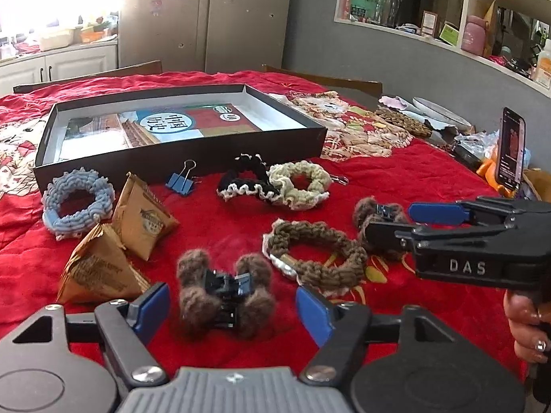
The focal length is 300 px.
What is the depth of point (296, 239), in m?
0.216
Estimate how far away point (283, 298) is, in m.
0.180
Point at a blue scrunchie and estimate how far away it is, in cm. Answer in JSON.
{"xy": [71, 226], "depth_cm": 20.4}
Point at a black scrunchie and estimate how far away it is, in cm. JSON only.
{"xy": [233, 185], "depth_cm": 23.9}
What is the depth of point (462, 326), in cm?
16.4
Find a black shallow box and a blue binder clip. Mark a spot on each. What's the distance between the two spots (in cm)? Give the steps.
Black shallow box: at (213, 154), depth: about 28.8 cm
Blue binder clip: at (178, 183), depth: about 27.3 cm
Gap in the image plane: about 4.4 cm
Depth gap = 28.8 - 27.3 = 1.5 cm
Total distance = sqrt(gap in the image plane^2 + depth gap^2) = sqrt(4.4^2 + 1.5^2) = 4.6 cm
